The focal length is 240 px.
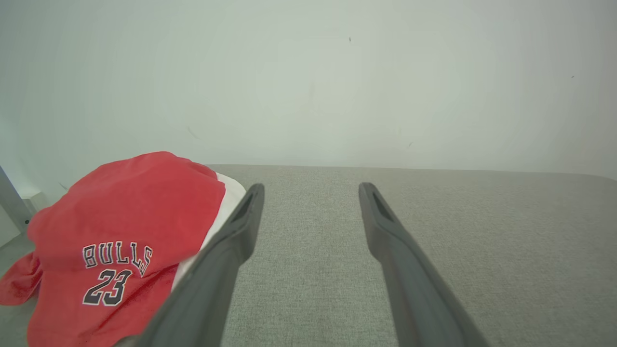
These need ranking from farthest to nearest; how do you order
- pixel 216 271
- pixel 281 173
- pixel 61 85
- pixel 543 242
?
pixel 61 85
pixel 281 173
pixel 543 242
pixel 216 271

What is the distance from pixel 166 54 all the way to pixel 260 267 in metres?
0.564

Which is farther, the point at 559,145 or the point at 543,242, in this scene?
the point at 559,145

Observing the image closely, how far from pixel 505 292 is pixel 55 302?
42.3 centimetres

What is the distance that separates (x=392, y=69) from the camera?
53.9 centimetres

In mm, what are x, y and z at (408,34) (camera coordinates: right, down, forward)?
(221, -334, 505)

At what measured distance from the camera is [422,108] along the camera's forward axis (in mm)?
577

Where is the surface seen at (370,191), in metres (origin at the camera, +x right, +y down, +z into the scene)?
(0.028, 0.003, 0.105)

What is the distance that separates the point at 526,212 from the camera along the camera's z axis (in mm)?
336

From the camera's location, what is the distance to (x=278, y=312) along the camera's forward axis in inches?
8.33

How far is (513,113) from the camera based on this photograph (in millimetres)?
574

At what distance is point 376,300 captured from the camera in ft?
0.723

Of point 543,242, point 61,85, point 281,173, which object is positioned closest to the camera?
point 543,242

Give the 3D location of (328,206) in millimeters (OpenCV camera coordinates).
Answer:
(30, 31, 342)

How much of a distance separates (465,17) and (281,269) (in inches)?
24.97

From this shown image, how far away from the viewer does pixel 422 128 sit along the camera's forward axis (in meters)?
0.600

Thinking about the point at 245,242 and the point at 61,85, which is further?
the point at 61,85

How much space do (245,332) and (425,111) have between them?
1.977 ft

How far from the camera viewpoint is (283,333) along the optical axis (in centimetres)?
19.8

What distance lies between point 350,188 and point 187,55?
49.2 centimetres

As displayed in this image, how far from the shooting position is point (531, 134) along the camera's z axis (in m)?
0.596

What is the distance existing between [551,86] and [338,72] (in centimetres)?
52.9

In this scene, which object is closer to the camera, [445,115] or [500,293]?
[500,293]
